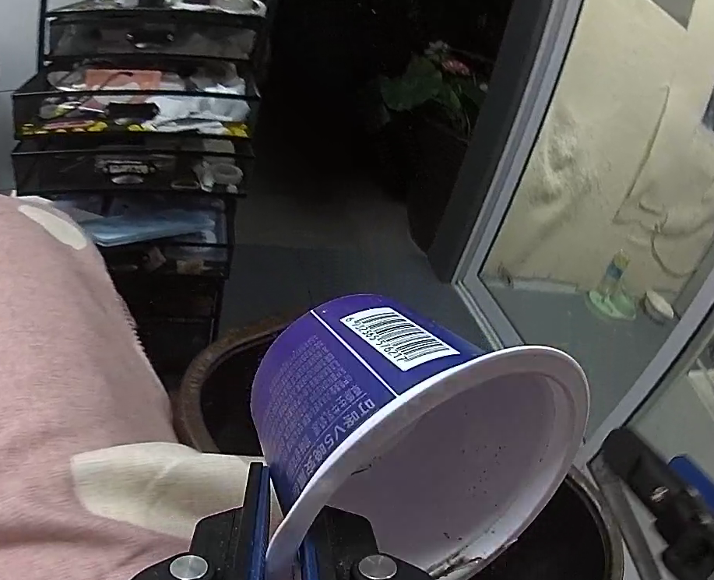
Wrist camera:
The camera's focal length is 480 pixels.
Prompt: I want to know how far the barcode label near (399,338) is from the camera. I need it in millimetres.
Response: Depth: 104 millimetres.

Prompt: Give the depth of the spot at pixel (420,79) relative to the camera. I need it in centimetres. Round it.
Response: Roughly 194 centimetres.

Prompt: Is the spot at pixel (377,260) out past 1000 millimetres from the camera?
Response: yes

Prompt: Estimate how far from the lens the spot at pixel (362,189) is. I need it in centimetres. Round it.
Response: Approximately 237 centimetres.

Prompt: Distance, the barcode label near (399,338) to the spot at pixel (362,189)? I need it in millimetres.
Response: Looks like 2321 millimetres.

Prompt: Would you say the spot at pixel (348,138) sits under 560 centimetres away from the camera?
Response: yes

